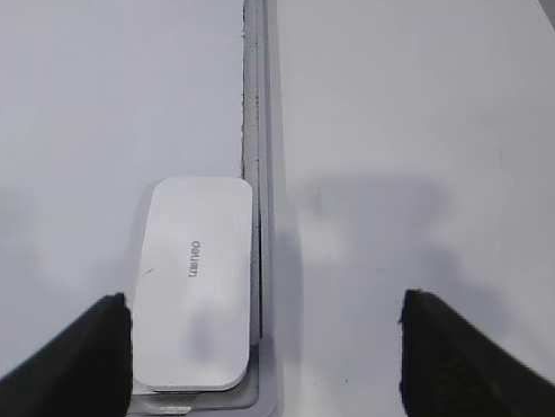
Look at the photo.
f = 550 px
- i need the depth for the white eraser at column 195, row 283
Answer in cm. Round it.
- about 29 cm
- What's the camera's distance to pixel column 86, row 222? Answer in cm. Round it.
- about 35 cm
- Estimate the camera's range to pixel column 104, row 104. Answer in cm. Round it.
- about 42 cm
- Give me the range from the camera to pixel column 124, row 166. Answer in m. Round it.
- about 0.38 m
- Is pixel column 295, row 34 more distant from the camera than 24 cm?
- yep
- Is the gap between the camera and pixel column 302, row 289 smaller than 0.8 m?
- yep
